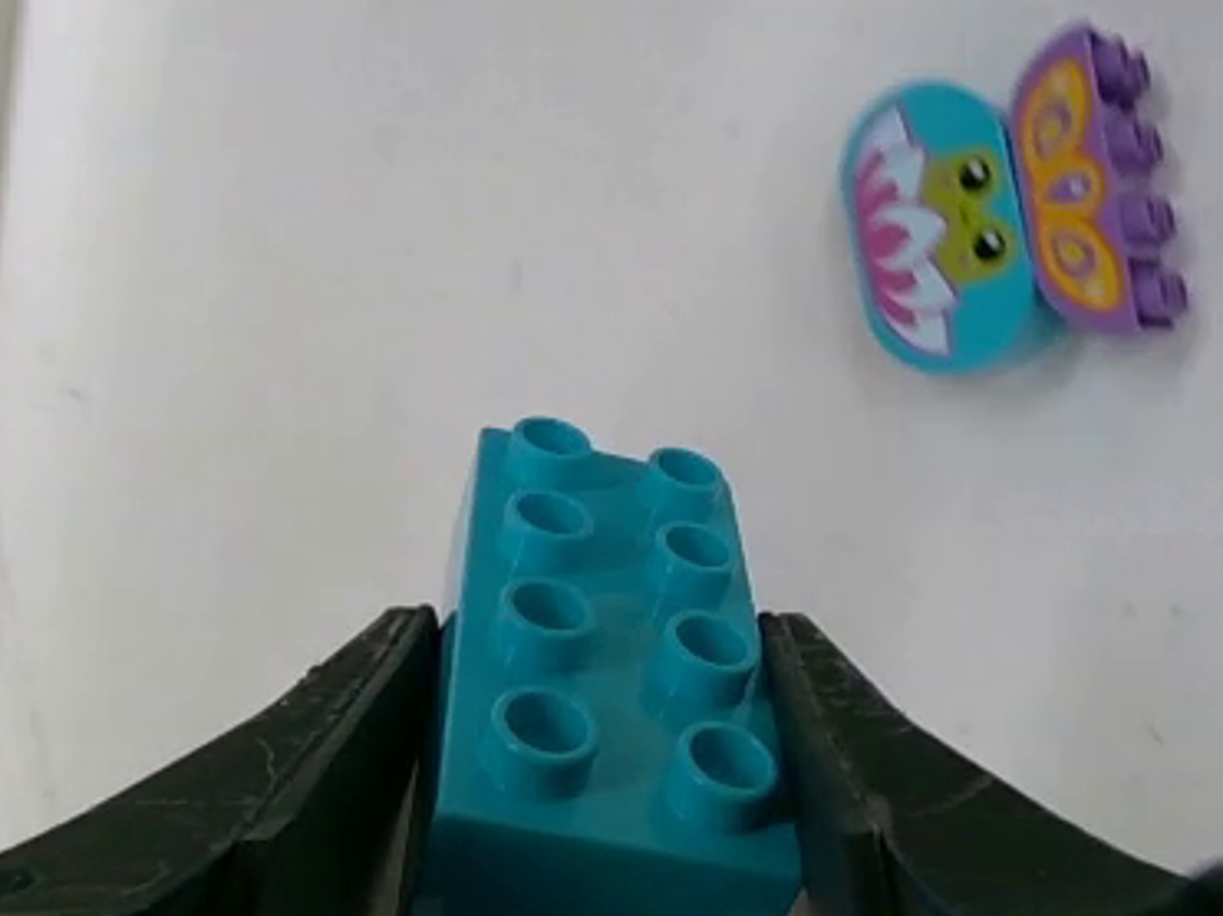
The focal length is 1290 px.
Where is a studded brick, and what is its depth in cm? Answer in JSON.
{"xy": [608, 779], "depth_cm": 10.9}
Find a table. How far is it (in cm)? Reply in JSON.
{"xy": [407, 87], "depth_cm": 39.6}
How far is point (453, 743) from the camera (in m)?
0.109
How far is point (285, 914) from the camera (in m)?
0.093
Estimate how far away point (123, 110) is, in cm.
47.3
